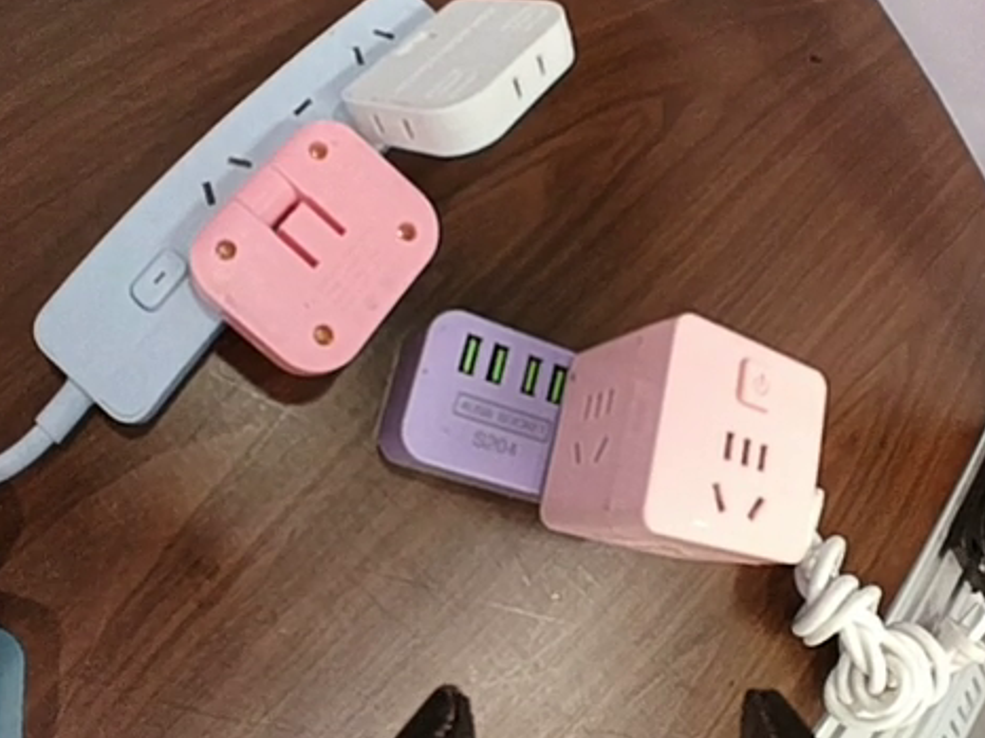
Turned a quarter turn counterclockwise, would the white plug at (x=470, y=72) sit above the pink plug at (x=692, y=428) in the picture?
no
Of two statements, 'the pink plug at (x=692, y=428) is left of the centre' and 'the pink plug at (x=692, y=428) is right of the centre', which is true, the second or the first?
the second
